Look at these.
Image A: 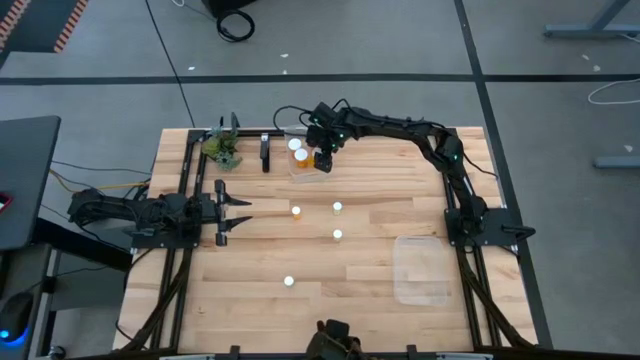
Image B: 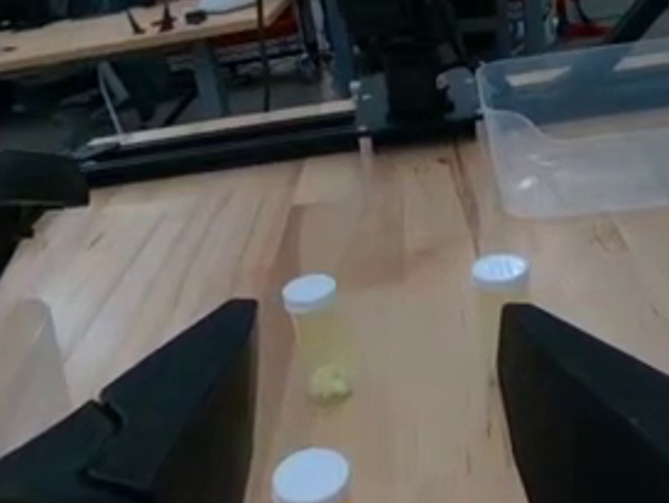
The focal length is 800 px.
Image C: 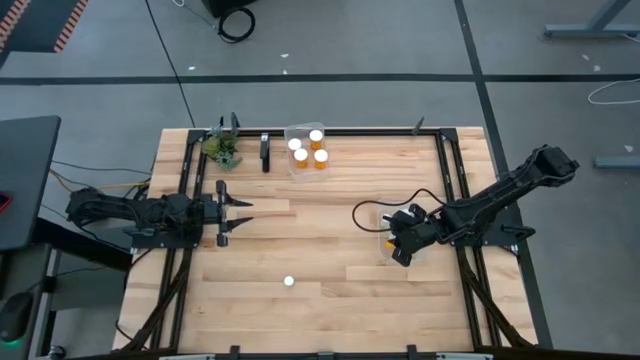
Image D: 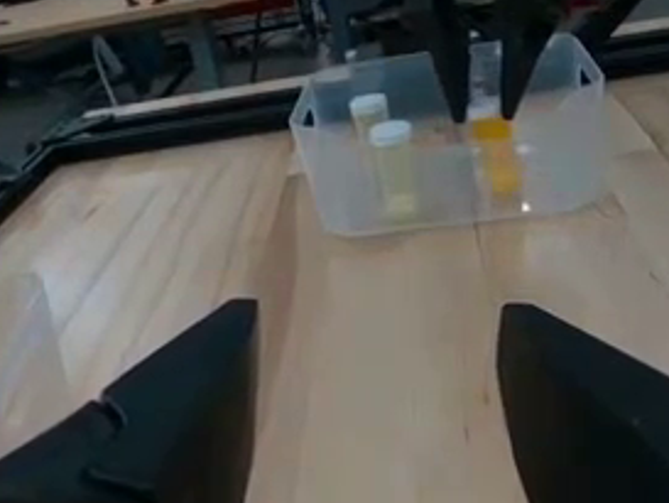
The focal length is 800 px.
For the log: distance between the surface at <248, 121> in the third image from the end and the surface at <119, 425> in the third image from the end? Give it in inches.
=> approx. 31.3in
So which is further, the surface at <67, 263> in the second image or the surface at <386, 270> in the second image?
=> the surface at <67, 263> in the second image
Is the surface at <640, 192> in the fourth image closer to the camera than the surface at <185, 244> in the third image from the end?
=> yes
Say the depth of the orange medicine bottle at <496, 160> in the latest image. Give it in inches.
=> approx. 19.4in
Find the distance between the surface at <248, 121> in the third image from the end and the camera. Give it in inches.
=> approx. 33.3in
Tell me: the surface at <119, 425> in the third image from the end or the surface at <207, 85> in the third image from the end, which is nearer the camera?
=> the surface at <119, 425> in the third image from the end
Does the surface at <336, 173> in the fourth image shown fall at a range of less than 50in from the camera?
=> yes
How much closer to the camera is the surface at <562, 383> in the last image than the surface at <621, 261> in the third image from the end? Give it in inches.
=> 15.7in
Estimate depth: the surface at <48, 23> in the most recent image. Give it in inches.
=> approx. 89.7in
